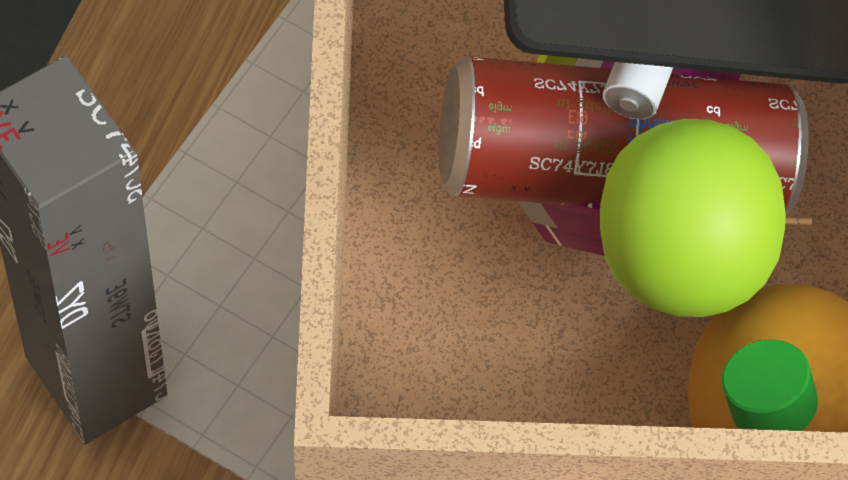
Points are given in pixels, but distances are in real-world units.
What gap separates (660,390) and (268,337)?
15.5 centimetres

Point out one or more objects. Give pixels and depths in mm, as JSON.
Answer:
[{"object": "can", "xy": [581, 137], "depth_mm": 1117}]

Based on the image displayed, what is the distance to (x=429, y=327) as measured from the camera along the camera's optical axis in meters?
1.19

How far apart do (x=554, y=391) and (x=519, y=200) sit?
0.08 m

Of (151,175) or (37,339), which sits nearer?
(37,339)

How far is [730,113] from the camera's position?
112.9 cm

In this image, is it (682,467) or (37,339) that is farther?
(37,339)

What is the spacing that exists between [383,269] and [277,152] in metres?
0.07

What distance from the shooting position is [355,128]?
122.3cm

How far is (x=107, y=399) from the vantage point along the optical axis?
3.729ft

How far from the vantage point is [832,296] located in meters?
1.12

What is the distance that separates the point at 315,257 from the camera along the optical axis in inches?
39.81

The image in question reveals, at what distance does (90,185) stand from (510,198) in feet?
0.67

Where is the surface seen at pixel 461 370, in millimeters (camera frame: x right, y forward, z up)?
(15, 1177, -51)

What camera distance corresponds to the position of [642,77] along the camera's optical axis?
1.10 meters

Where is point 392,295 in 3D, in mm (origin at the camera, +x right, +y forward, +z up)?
(-12, 1190, -22)

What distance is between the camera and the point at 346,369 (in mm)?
1176

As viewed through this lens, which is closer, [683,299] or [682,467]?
[682,467]
